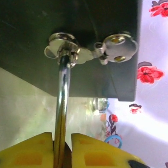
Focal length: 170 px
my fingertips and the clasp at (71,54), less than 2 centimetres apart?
No

